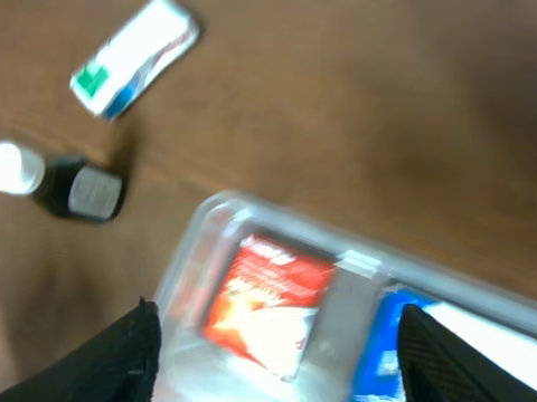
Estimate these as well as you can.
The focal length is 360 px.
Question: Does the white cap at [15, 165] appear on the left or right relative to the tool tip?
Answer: left

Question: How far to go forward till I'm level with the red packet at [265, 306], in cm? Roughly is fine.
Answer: roughly 13 centimetres

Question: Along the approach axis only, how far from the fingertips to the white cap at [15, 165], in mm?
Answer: roughly 149 millimetres

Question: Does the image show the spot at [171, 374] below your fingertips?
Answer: yes

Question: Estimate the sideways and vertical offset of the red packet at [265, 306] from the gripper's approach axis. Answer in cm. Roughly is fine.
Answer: left by 1 centimetre / down by 11 centimetres

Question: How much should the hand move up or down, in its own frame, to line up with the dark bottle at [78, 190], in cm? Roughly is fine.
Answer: down by 4 centimetres

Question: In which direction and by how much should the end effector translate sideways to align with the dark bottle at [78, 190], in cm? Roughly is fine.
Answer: left by 16 centimetres

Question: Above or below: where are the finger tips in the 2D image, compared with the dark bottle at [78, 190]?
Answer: below

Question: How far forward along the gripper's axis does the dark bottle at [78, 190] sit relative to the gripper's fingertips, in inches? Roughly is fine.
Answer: roughly 7 inches

